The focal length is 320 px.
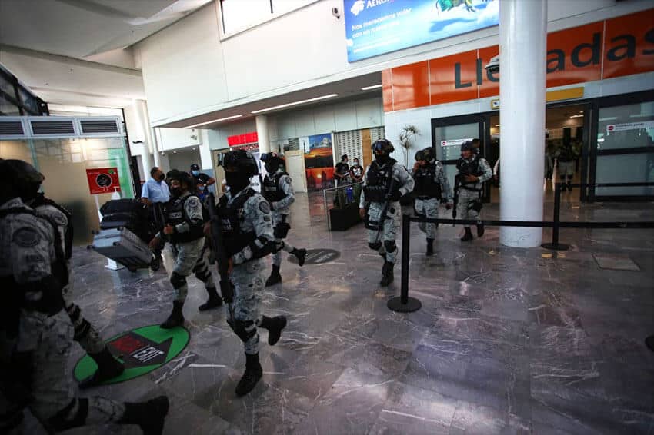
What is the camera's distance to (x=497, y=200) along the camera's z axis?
9.66m

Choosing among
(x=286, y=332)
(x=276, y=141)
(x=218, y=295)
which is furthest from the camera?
(x=276, y=141)

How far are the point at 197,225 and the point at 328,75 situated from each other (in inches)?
349

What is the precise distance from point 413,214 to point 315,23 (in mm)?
7237

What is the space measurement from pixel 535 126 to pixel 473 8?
493cm

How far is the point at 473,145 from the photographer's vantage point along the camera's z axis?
5.61m

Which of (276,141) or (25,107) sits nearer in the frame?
(25,107)

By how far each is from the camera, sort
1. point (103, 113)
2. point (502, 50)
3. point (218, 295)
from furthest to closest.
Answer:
1. point (103, 113)
2. point (502, 50)
3. point (218, 295)

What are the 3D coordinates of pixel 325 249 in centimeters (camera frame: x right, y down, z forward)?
(-4, 62, 618)

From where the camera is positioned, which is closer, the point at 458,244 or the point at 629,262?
the point at 629,262

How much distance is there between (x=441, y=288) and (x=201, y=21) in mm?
14481

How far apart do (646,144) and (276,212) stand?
342 inches

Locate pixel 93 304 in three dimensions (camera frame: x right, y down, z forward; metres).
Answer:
(-3.32, 1.24, 4.54)

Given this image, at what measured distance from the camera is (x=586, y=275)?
13.3 feet

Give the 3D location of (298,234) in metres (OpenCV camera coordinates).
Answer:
(-0.68, 0.42, 7.69)

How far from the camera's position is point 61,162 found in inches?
314

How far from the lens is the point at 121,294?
15.9 feet

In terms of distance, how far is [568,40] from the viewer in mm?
7430

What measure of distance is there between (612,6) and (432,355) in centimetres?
894

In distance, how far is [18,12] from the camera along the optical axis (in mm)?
8812

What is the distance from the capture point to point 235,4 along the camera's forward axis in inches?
479

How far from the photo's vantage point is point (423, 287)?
4.07 m

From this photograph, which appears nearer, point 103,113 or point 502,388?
point 502,388
